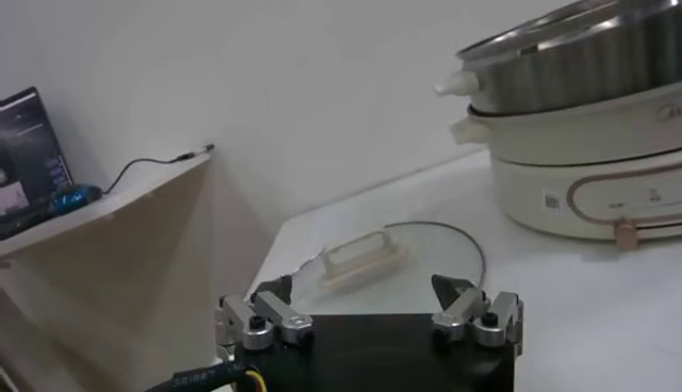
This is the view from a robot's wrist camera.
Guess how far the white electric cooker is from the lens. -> Approximately 29.7 cm.
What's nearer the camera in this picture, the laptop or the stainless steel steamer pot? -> The stainless steel steamer pot.
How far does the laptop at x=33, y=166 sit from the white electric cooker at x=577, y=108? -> Approximately 97.1 cm.
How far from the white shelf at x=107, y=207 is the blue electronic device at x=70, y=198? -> Approximately 9.1 cm.
